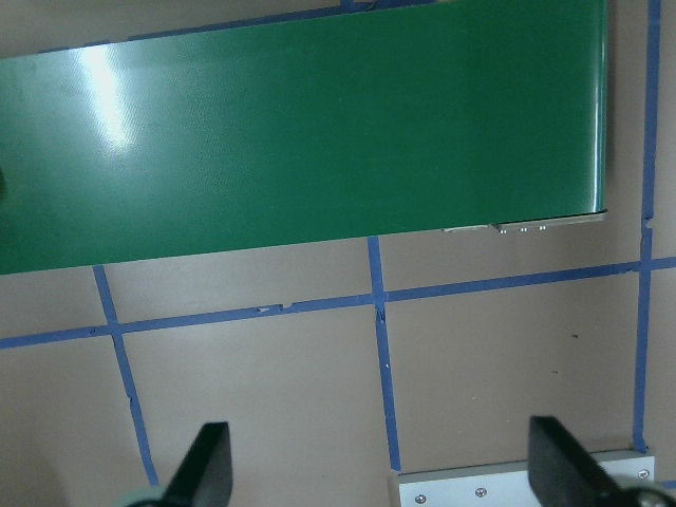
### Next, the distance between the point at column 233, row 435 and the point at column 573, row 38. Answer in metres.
0.443 m

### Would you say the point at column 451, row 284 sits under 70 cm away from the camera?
yes

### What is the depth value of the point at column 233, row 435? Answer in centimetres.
48.5 cm

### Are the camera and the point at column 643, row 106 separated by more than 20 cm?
yes

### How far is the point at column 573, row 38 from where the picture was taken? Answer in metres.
0.321 m

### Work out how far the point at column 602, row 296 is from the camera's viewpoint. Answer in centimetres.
44.4 cm

